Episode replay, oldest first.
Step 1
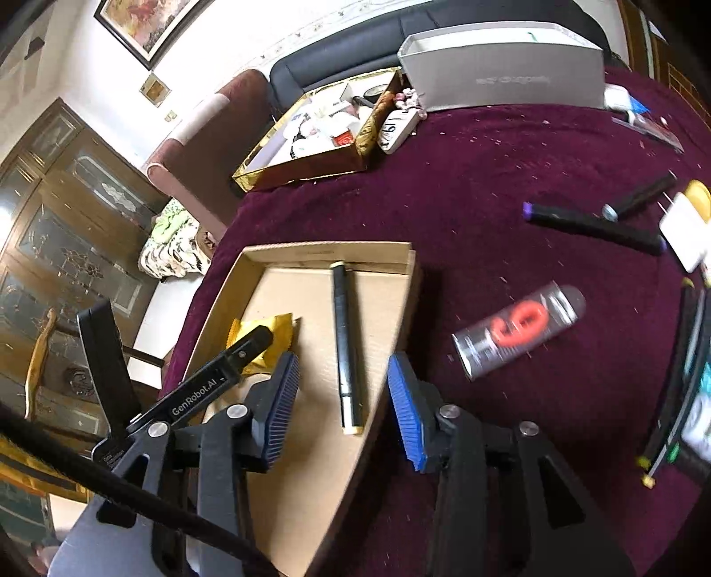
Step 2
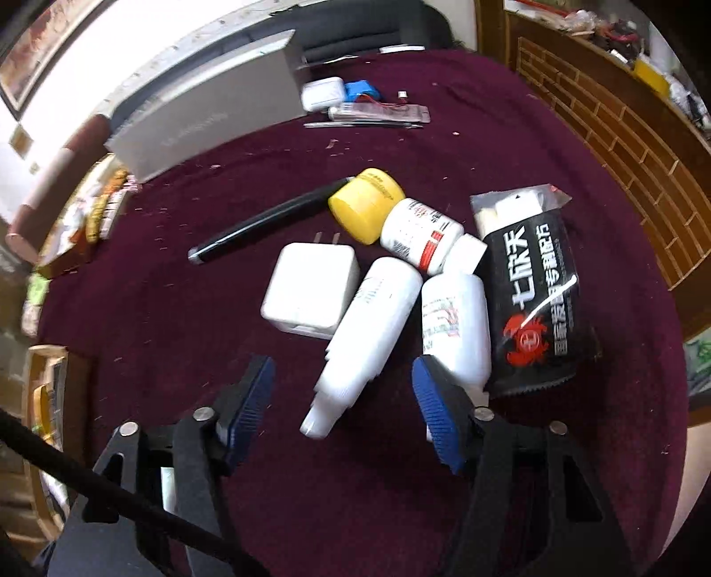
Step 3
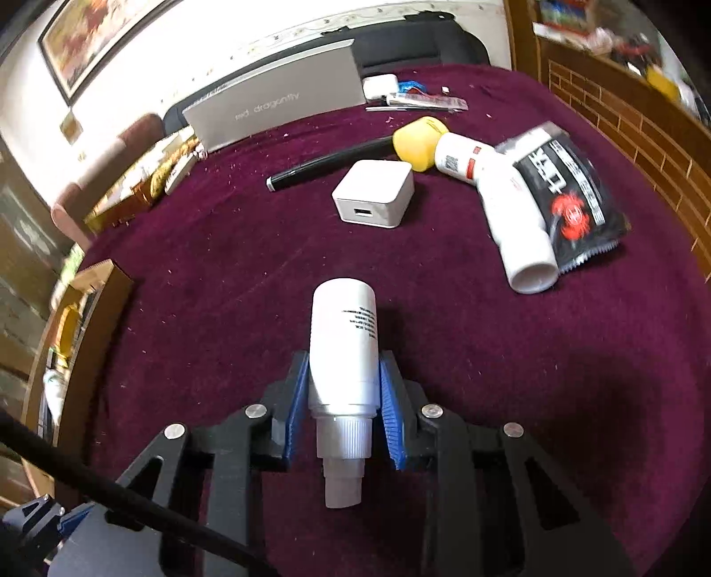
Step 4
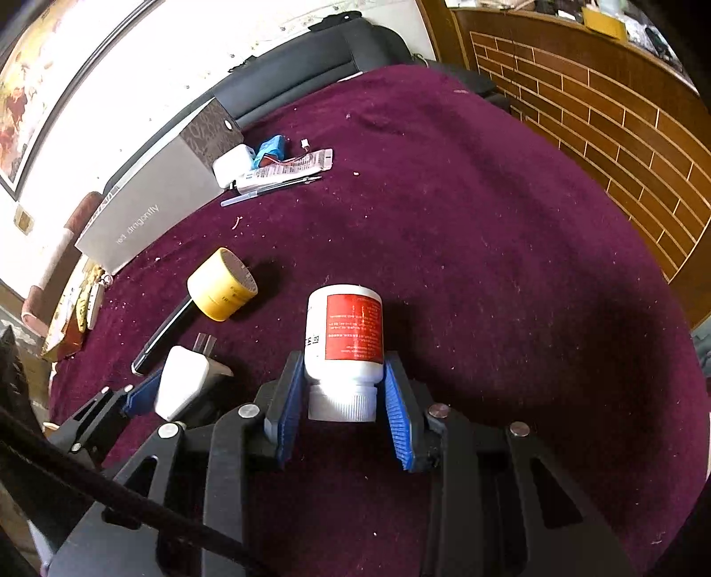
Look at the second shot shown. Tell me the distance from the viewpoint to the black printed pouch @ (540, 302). 10.7 centimeters
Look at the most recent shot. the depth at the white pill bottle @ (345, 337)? 10.2 centimeters
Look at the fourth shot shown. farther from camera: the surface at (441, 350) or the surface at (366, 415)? the surface at (441, 350)
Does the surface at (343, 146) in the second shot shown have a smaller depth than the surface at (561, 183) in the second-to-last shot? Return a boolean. false
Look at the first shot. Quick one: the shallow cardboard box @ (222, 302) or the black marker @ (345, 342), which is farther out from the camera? the shallow cardboard box
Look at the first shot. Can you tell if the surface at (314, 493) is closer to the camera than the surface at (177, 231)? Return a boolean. true
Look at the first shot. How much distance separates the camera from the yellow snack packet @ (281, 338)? 23.3 centimeters
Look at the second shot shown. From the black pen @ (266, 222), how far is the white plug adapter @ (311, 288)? 8.1 centimeters
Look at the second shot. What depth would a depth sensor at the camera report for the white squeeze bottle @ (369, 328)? 12.6 centimeters
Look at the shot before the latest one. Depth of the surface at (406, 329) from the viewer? 13.6 centimeters
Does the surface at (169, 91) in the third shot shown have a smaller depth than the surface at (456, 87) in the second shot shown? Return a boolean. false
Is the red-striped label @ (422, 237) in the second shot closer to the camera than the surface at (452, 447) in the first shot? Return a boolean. false
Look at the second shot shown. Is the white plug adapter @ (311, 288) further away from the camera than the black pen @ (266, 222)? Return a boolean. false
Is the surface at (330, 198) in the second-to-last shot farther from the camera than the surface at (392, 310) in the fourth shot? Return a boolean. true
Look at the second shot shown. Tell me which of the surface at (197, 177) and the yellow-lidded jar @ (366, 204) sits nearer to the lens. the yellow-lidded jar @ (366, 204)
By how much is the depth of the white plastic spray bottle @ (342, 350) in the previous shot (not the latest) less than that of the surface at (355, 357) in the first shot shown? 10.0 centimeters
